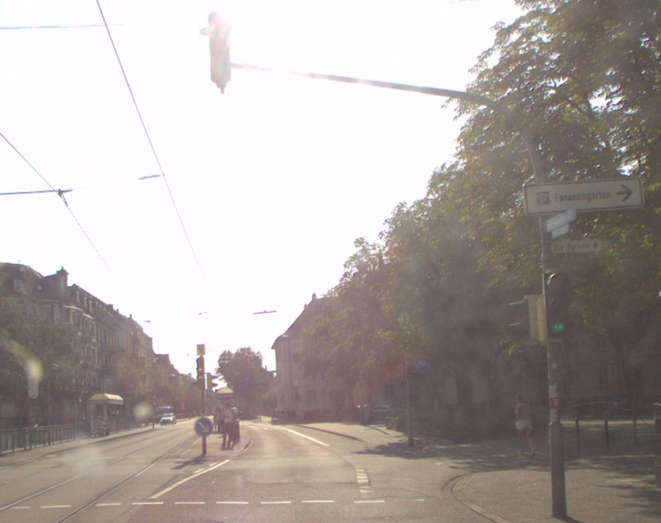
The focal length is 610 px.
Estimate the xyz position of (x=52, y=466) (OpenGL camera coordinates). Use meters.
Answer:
(-8.66, -6.14, -17.15)

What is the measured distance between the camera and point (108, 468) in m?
16.0

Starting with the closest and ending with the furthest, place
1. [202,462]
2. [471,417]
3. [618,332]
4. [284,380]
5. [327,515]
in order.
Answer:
[327,515] → [202,462] → [471,417] → [618,332] → [284,380]

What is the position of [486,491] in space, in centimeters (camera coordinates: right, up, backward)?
(256, -376, -999)

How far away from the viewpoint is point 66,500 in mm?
9564

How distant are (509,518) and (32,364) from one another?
51.0 meters

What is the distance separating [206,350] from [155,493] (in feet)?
35.0

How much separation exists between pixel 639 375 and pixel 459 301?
3209 centimetres

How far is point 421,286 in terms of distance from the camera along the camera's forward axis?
28.7 m

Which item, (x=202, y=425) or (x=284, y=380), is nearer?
(x=202, y=425)

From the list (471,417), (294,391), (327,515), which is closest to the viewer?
(327,515)

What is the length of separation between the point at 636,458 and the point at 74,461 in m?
16.1

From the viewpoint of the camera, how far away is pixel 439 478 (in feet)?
40.4

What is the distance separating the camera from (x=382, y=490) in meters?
10.6

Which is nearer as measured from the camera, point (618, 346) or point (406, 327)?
point (406, 327)

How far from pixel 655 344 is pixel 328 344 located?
99.3ft

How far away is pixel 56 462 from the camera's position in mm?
18588

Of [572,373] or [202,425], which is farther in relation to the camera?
[572,373]

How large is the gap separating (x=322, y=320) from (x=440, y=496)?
201 feet

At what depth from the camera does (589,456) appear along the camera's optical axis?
15340mm

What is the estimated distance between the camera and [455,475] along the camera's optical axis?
42.0 ft

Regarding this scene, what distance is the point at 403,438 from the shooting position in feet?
86.5

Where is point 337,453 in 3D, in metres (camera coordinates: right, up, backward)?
(0.20, -6.14, -19.31)
